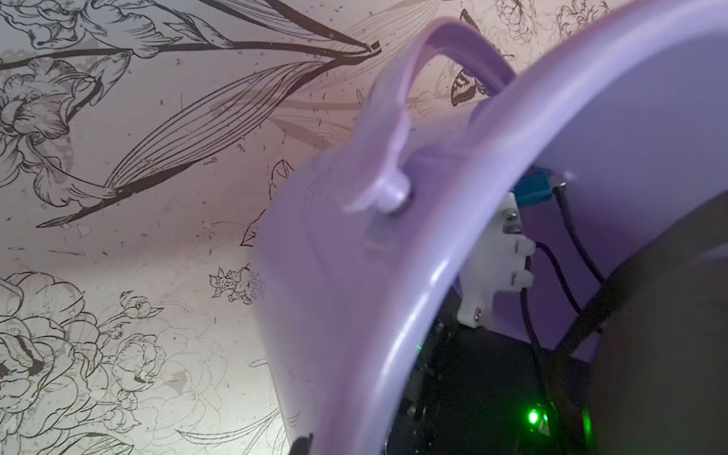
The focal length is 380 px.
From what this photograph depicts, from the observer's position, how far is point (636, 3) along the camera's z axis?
0.240 feet

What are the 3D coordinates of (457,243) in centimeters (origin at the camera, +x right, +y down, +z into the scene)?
(1.4, 0.2, 6.1)

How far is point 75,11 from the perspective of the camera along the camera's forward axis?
0.237m

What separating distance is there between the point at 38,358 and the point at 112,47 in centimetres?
18.7

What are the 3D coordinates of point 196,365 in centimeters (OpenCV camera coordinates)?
(-10.8, 8.3, 23.1)

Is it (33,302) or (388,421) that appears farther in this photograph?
(33,302)

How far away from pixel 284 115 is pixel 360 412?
25.4 centimetres

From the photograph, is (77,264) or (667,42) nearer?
(667,42)

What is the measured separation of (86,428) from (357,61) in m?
0.303

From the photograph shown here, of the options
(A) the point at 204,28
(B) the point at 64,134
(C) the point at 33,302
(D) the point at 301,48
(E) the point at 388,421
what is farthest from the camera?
(D) the point at 301,48

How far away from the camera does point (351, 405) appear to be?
0.060 metres

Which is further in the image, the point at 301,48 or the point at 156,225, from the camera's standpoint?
the point at 301,48

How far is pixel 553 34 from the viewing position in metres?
0.418

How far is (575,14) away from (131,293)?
49.3 cm

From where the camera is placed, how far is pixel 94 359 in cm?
21.0

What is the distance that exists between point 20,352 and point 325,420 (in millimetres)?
233

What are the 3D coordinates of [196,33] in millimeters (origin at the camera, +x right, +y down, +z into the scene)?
(-120, -129, 267)

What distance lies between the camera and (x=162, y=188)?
241 mm

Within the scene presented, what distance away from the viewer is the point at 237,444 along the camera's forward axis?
23.3 centimetres

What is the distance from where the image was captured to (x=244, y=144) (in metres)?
0.267

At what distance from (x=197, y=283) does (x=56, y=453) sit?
0.378 feet

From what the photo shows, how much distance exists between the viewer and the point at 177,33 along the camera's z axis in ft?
0.857

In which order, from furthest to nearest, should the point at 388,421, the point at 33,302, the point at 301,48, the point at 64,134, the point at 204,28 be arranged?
the point at 301,48 → the point at 204,28 → the point at 64,134 → the point at 33,302 → the point at 388,421
